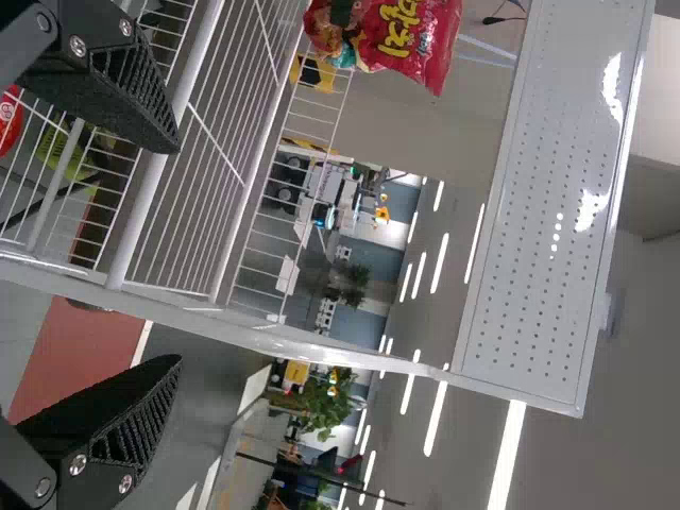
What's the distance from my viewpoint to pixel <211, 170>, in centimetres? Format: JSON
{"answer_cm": 48.5}

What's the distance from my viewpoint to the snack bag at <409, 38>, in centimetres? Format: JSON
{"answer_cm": 54.4}

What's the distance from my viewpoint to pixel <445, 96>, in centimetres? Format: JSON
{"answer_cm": 172.6}

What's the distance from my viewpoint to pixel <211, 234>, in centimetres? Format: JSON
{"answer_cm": 54.5}

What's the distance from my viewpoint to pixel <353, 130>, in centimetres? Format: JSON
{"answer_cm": 213.9}

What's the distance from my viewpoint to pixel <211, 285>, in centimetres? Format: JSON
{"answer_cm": 57.8}

